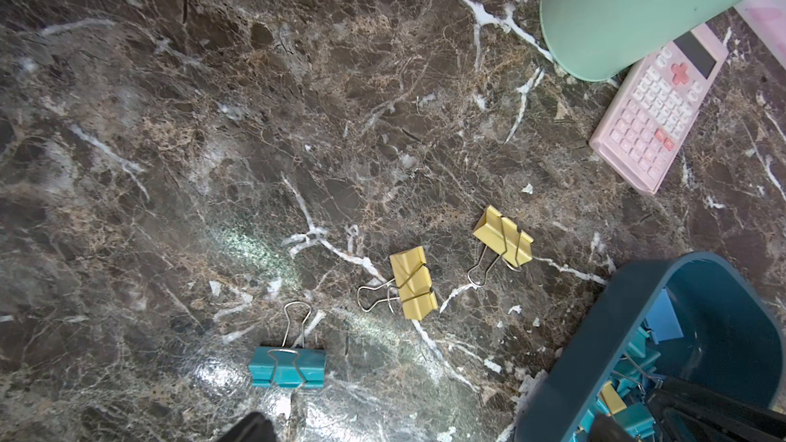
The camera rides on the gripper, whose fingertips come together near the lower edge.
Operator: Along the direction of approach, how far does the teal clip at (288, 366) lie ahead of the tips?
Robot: 0.105m
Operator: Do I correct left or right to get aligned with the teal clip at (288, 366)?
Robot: left
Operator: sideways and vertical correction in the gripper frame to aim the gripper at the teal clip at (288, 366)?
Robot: left by 0.096m, down by 0.085m
